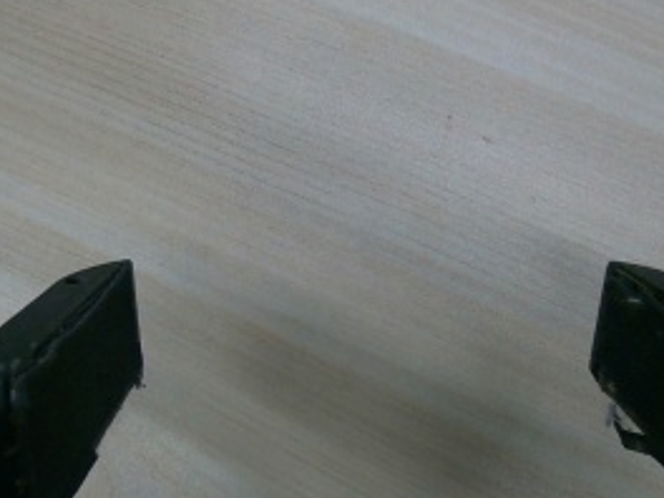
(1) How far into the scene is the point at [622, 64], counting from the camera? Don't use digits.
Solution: Fourteen centimetres.
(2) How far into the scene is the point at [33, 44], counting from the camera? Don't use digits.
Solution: Fourteen centimetres.
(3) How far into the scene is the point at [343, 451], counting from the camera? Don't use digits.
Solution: Twelve centimetres.
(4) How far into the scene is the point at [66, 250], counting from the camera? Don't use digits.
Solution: Thirteen centimetres.
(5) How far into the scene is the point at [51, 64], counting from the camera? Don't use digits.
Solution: Fourteen centimetres.
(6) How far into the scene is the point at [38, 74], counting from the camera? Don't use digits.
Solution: Fourteen centimetres.
